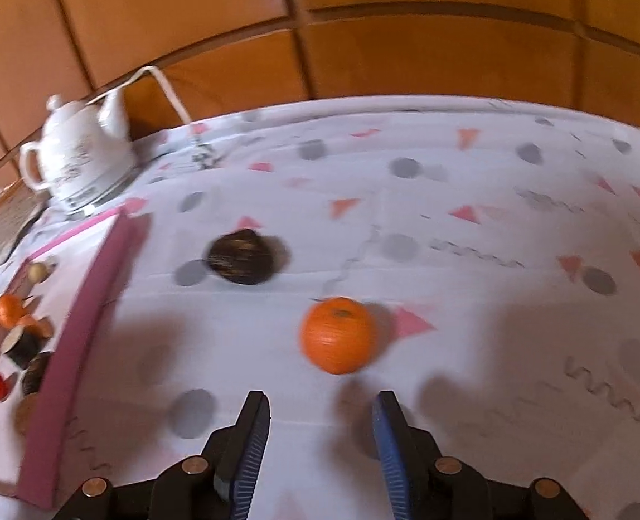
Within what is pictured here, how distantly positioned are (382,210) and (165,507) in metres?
0.258

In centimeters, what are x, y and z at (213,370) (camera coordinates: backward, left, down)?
(-18.6, 6.2, 6.3)

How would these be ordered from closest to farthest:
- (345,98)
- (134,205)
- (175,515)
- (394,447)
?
(175,515), (394,447), (134,205), (345,98)

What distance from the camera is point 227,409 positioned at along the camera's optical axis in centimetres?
16.5

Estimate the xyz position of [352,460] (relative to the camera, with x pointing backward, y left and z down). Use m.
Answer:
(-0.136, -0.015, 0.090)

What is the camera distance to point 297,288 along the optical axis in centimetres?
22.6

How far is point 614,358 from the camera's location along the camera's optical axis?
14.2 cm

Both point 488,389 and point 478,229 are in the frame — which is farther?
point 478,229

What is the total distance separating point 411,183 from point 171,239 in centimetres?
22.7

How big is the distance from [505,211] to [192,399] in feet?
0.894

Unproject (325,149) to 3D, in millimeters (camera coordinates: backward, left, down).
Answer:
(-351, -6, -117)

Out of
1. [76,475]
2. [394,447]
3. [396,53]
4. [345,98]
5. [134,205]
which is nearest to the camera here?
[394,447]

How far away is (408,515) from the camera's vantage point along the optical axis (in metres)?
0.059

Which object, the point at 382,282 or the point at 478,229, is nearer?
the point at 382,282

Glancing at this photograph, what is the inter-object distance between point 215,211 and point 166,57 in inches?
12.82

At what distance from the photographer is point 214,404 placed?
168 mm

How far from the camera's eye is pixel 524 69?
0.355 metres

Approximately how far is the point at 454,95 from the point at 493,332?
14.56 inches

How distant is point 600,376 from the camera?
0.137m

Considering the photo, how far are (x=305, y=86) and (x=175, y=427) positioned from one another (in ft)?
1.483

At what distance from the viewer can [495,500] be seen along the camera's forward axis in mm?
59

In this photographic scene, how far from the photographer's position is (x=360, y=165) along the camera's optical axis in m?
0.336

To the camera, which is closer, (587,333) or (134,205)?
(587,333)
